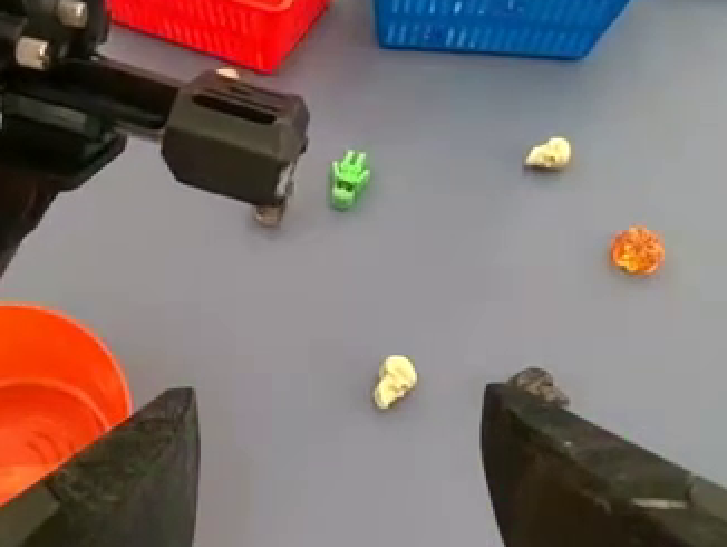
If the gripper were to line up with the beige skull located at (x=395, y=380), would it shift left or right?
Answer: Right.
How far should the end effector advance along its axis to be level with the beige skull located at (x=395, y=380)?
Answer: 18.9 cm.
